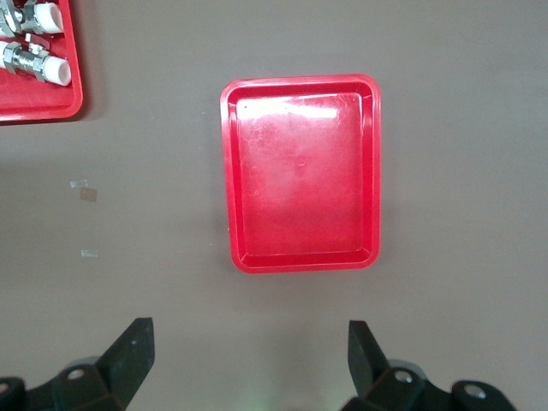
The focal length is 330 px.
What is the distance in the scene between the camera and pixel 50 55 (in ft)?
1.719

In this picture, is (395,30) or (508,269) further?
(508,269)

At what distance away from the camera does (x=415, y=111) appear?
570 mm

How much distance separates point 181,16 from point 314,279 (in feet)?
1.686

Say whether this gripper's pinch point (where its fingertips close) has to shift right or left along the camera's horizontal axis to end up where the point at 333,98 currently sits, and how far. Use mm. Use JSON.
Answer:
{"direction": "right", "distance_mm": 109}

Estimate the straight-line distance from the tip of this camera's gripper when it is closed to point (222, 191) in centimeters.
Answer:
45.0

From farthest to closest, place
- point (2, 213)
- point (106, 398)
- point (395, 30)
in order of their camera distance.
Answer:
1. point (2, 213)
2. point (395, 30)
3. point (106, 398)

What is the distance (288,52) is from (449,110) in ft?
0.965

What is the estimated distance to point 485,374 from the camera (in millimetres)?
661

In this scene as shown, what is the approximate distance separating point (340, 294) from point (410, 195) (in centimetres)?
22.6

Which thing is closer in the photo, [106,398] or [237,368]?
[106,398]

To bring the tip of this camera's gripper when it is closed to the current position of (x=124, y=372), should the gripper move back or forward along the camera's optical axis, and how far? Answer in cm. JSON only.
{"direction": "back", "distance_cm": 4.2}

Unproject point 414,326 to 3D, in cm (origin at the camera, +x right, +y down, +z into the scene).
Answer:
(27.1, 23.4, 64.3)

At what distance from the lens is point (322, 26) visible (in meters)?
0.545

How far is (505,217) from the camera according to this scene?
1.979 feet

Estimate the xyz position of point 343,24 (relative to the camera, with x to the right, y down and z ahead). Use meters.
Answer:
(0.112, -0.302, 0.545)

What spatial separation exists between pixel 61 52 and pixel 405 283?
732mm

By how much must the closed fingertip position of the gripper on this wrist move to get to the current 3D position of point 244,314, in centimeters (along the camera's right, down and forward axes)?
(-5.0, 14.9, 47.6)

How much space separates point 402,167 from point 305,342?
383mm

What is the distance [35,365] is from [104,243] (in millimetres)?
302

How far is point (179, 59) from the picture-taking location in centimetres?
55.6

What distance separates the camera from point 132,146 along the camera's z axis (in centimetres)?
58.3

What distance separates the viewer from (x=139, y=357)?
5.31 inches

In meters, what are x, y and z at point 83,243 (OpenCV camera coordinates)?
(-0.360, 0.069, 0.615)

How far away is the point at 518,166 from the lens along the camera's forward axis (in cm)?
58.7

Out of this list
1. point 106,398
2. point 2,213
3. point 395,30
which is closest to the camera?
point 106,398

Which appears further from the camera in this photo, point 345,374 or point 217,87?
point 345,374
